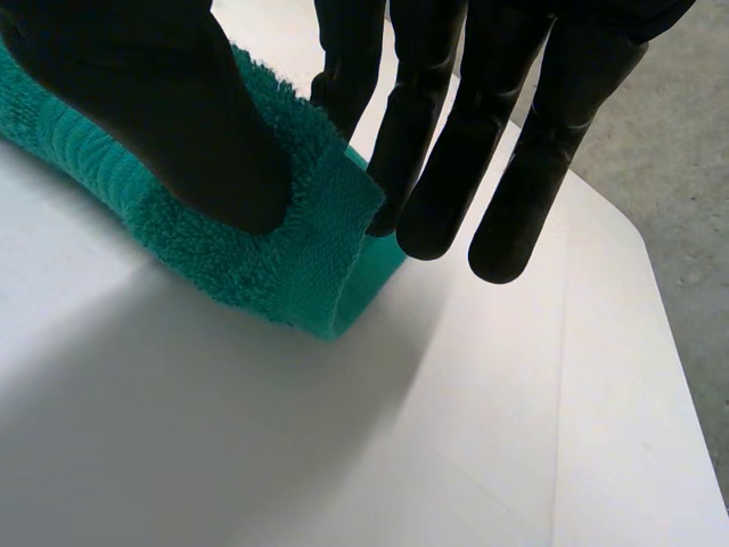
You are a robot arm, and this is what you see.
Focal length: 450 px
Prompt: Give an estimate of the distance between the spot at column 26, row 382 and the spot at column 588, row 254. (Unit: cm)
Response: Approximately 41.6 centimetres.

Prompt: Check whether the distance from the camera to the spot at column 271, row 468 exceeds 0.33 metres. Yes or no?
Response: No

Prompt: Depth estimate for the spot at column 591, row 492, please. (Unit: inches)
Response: I'd estimate 8.0 inches.

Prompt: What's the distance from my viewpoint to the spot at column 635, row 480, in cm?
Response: The camera is 22.7 centimetres from the spot at column 635, row 480.

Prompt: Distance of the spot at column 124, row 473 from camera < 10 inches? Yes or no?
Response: Yes

